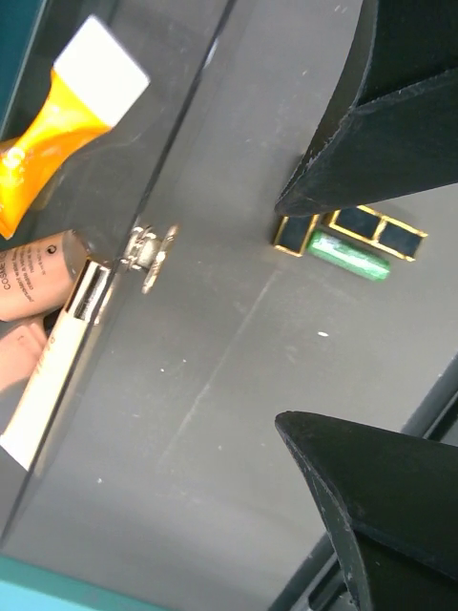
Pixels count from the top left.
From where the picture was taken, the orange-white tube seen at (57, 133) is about 170 millimeters away.
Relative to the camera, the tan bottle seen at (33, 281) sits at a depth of 186 millimeters.
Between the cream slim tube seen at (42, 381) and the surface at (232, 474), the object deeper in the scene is the surface at (232, 474).
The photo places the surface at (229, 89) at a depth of 276 millimeters.
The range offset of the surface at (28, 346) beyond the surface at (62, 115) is 30 millimeters.
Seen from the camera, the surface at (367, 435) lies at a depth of 120 millimeters.
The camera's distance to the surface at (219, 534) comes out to 372 millimeters.
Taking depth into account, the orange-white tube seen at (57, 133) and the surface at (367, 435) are 181 millimeters apart.
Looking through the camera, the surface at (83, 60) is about 164 millimeters away.
